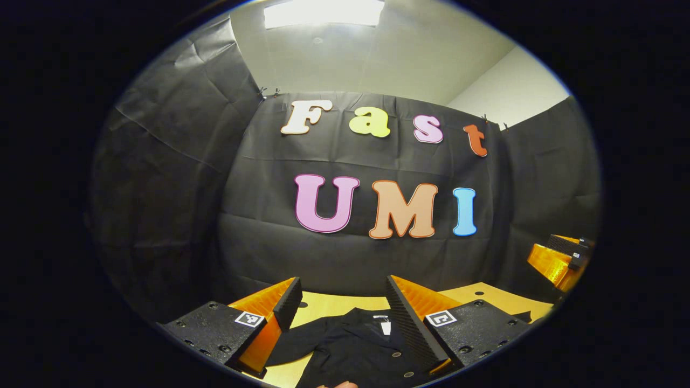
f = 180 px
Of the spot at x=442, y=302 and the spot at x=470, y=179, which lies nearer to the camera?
the spot at x=442, y=302
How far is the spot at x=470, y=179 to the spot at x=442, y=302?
89.7 centimeters
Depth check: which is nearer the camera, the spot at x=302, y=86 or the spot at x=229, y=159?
the spot at x=229, y=159
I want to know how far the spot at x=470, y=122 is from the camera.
81.7 centimeters
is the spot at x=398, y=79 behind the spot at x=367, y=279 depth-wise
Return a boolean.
true
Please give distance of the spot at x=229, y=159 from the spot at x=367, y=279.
98.2 centimeters
